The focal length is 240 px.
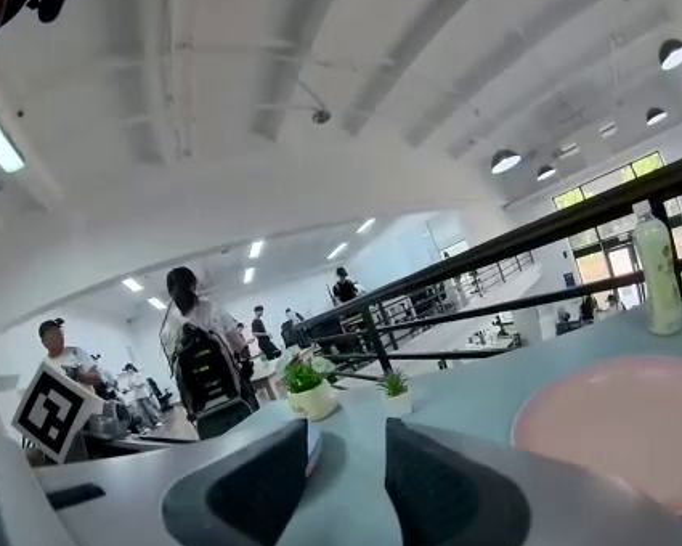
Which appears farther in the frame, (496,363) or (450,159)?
(450,159)

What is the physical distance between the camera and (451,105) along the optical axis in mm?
3583

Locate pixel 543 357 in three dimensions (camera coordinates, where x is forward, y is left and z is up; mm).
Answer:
(365, -392, -154)

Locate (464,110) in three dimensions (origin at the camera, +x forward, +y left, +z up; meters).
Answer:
(3.709, -2.162, 2.983)

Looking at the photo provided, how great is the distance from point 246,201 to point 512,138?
18.412 ft

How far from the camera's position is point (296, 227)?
307.1 cm

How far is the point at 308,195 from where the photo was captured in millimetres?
3259

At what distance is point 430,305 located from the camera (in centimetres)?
414.4

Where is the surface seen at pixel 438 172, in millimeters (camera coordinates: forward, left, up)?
(4749, -2019, 2137)

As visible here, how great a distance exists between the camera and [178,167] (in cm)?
255.7

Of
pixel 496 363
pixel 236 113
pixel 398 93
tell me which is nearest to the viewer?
pixel 496 363

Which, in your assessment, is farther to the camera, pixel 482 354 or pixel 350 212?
pixel 350 212

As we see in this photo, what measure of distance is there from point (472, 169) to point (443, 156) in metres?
1.053

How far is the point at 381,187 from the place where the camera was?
3.916 metres

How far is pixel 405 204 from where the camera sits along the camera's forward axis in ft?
13.312

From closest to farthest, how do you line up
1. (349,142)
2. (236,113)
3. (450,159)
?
(236,113), (349,142), (450,159)

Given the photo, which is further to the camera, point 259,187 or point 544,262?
point 544,262

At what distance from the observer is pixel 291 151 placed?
3.309 metres

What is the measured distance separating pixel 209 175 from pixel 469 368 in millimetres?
3247

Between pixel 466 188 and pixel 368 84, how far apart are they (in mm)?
3299

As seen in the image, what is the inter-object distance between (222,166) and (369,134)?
2534mm

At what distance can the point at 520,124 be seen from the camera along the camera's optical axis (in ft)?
13.327

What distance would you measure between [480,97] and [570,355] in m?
4.879
